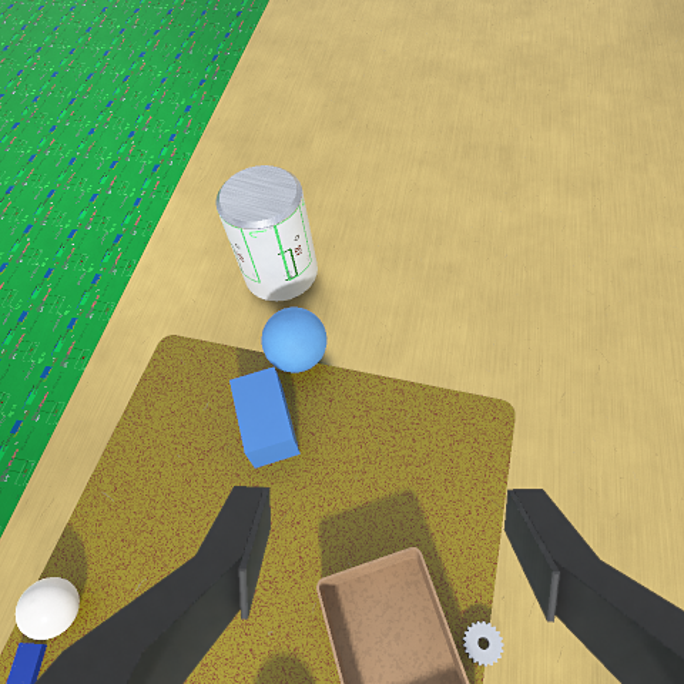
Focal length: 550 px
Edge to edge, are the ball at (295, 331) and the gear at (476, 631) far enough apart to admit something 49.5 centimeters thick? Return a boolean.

False

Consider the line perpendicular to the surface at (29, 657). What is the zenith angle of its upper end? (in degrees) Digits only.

1

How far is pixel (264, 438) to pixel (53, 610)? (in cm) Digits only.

18.1

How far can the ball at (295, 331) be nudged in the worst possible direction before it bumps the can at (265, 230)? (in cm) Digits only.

3.5

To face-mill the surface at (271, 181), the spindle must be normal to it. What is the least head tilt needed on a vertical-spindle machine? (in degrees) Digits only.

0

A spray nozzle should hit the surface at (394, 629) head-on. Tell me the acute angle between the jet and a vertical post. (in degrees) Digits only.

0

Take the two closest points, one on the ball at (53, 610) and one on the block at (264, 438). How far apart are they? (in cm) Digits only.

15.0

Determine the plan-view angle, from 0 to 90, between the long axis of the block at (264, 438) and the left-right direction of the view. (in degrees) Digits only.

74

